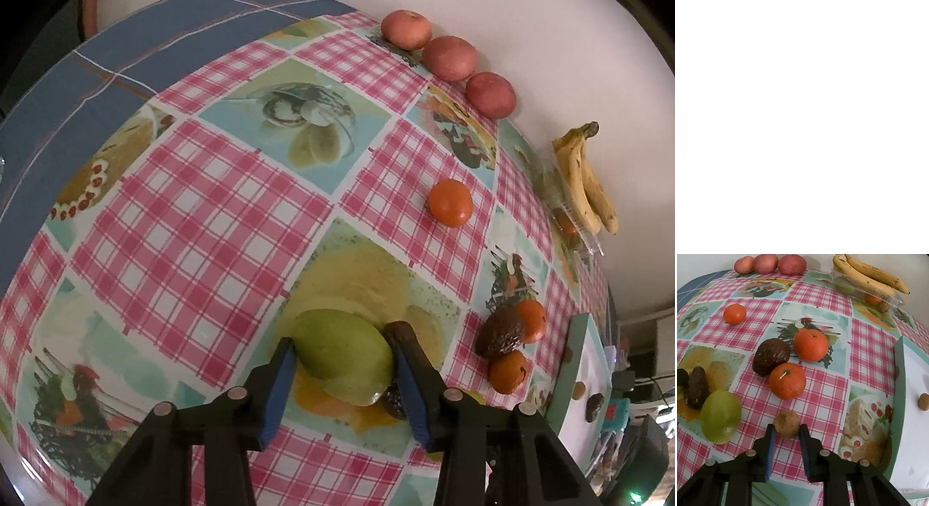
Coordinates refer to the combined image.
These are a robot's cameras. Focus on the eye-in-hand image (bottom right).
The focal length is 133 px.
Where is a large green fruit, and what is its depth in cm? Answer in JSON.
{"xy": [720, 415], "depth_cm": 9.8}
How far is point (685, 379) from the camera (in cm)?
11.5
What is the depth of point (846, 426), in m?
0.127
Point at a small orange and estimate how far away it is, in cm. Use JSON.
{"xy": [734, 313], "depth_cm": 15.6}
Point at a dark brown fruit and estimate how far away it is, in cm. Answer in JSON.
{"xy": [771, 356], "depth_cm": 12.6}
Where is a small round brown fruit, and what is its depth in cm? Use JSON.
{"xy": [787, 426], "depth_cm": 10.8}
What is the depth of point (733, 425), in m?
0.106
